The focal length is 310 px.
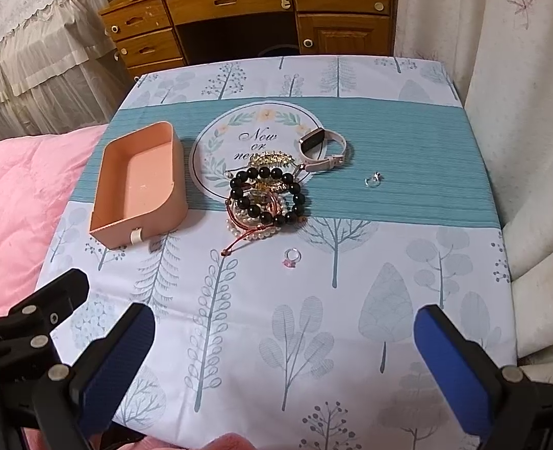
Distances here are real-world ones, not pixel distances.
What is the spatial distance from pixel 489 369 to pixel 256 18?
1.42 m

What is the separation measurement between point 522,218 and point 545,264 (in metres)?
0.07

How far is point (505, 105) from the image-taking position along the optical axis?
30.4 cm

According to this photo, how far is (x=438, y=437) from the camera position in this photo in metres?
0.23

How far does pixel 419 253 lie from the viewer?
328mm

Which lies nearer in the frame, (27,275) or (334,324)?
(334,324)

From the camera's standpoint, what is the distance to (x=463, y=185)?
0.36 m

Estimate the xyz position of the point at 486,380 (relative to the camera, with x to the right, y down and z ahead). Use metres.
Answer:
(0.057, 0.043, 0.064)

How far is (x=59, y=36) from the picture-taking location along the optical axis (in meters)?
0.96

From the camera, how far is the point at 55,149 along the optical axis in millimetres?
773

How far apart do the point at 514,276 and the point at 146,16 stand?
1.40 m

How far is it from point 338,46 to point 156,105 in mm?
783

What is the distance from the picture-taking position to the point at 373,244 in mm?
343

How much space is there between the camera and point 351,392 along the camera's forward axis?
0.27 meters

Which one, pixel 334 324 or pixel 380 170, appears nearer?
pixel 334 324

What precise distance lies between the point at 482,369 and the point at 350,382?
235 millimetres

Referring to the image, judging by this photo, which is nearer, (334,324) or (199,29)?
(334,324)

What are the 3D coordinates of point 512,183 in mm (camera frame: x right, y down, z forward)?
(318, -54, 331)

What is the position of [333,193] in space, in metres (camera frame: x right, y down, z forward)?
(0.071, -0.039, 0.386)

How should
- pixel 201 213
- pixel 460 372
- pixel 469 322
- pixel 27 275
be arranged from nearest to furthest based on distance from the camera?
1. pixel 460 372
2. pixel 469 322
3. pixel 201 213
4. pixel 27 275

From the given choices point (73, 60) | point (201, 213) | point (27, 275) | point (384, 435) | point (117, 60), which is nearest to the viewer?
point (384, 435)

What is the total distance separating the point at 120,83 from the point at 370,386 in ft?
5.32

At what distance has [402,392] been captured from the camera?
259mm
